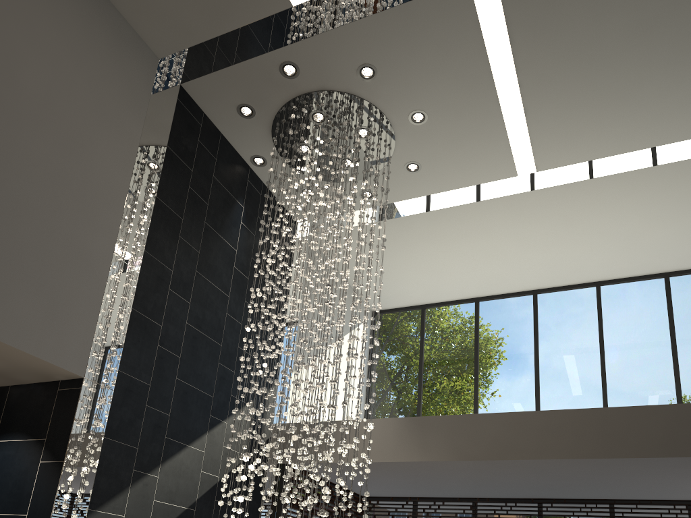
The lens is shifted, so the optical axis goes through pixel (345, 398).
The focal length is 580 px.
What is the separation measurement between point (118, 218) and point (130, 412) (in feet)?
5.26

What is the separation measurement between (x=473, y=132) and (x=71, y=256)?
159 inches

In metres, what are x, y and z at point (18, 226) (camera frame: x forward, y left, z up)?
(3.96, 2.23, 1.17)

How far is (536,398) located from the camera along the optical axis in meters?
8.19

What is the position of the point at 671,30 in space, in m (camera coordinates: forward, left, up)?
(4.70, -2.64, 2.97)

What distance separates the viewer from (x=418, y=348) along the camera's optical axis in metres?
9.26

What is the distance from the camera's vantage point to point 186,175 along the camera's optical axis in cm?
561

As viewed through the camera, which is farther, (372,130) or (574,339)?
(574,339)

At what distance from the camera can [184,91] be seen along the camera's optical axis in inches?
223

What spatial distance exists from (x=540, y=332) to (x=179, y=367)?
543 cm

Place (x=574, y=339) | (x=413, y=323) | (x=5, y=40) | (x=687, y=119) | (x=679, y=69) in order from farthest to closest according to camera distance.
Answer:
1. (x=413, y=323)
2. (x=574, y=339)
3. (x=687, y=119)
4. (x=679, y=69)
5. (x=5, y=40)

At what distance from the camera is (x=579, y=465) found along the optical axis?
18.9 feet

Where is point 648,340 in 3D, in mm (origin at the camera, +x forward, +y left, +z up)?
(7832, -4083, 778)

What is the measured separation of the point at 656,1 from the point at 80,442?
5.53 metres

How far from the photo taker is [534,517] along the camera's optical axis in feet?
25.3

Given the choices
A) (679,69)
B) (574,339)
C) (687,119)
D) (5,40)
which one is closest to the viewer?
(5,40)

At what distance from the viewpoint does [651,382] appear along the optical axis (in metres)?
7.65

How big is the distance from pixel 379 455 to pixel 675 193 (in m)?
4.41

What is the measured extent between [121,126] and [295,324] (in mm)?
2194

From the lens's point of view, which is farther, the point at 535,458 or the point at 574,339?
the point at 574,339

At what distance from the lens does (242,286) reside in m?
6.36

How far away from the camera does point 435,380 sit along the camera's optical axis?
352 inches

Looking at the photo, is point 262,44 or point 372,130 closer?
point 262,44
